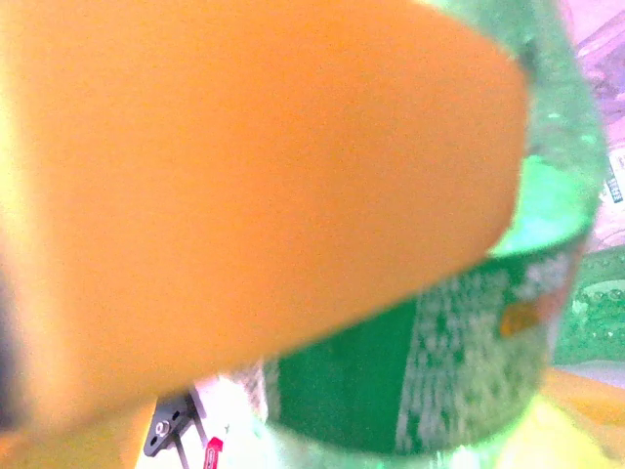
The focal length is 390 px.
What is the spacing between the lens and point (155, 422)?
0.384 meters

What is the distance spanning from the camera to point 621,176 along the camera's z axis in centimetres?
20.1

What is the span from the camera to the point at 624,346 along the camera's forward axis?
0.178 metres

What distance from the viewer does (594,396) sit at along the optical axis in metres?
0.072

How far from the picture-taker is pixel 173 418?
1.235 ft

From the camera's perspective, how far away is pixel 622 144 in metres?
0.210

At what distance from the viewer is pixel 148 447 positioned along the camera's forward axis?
37.5cm
